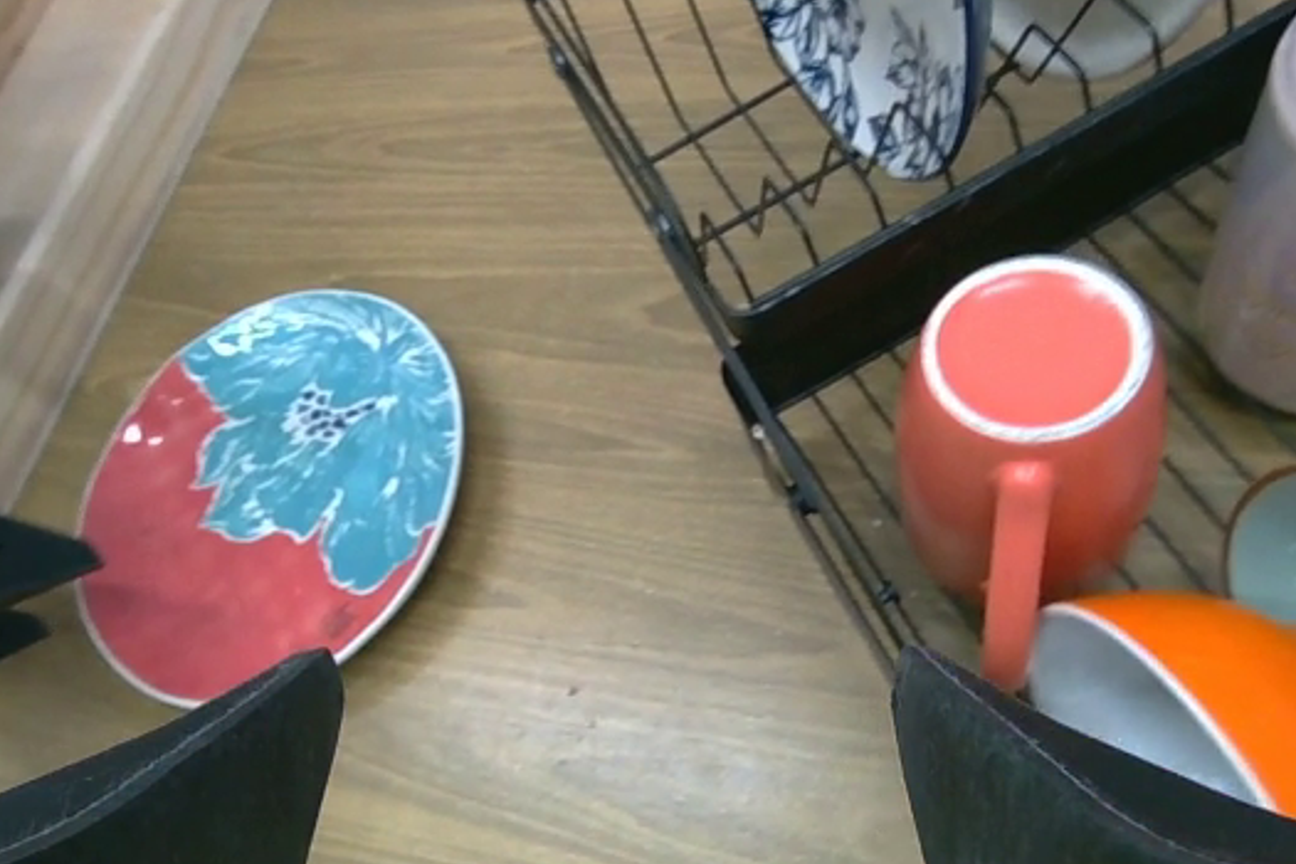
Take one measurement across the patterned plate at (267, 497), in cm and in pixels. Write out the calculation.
Physical span ≈ 21.3 cm
Edge pixels: (108, 660), (432, 336)
Span in the image = √((432 - 108)² + (660 - 336)²) = 458 px
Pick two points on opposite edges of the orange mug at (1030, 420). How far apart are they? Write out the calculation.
Physical span ≈ 10.8 cm
Edge pixels: (1030, 257), (1030, 648)
Span in the image = 648 - 257 = 391 px
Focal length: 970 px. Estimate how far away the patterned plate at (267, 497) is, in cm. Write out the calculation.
Distance from the camera = focal length · physical span / span in the image = 970 · 21.3 / 458 = 45.1 cm
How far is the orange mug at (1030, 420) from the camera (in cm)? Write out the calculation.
Distance from the camera = focal length · physical span / span in the image = 970 · 10.8 / 391 = 26.8 cm
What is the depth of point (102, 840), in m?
0.086
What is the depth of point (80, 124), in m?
0.652
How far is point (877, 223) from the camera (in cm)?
43.7
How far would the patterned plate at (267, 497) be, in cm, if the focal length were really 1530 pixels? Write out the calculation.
Distance from the camera = focal length · physical span / span in the image = 1530 · 21.3 / 458 = 71.2 cm
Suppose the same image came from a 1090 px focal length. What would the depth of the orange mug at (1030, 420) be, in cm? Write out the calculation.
Distance from the camera = focal length · physical span / span in the image = 1090 · 10.8 / 391 = 30.1 cm
